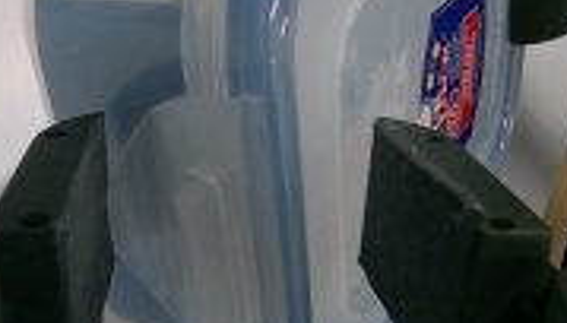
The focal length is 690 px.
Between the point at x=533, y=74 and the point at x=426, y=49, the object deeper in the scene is the point at x=533, y=74.
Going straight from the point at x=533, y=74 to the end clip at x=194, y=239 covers 11.3 inches.
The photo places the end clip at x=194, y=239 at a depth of 4.3 inches.
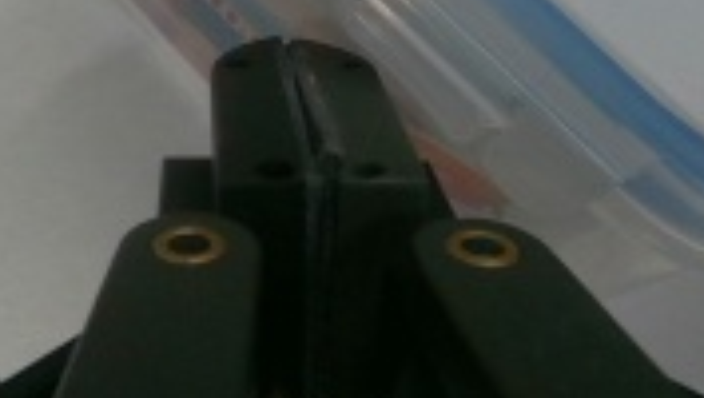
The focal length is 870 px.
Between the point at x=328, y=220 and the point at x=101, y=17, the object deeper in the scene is the point at x=101, y=17.
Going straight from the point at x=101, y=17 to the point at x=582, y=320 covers 4.1 inches.
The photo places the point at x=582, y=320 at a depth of 2.8 inches.
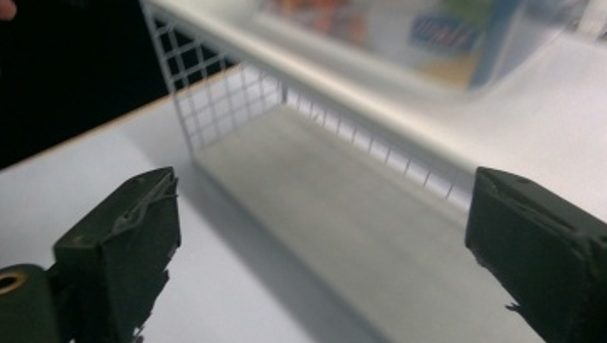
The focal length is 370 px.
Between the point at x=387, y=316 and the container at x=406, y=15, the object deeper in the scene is the point at x=387, y=316.
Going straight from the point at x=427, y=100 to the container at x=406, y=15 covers 1.7 inches.
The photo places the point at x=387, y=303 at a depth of 12.1 inches.
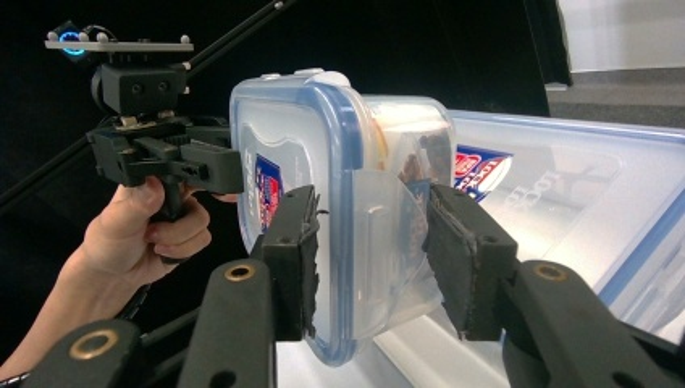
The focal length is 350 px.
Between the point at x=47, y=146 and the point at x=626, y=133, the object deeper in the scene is the point at x=47, y=146.
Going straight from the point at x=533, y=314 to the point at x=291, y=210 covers 2.2 inches.
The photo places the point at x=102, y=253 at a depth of 9.7 inches.
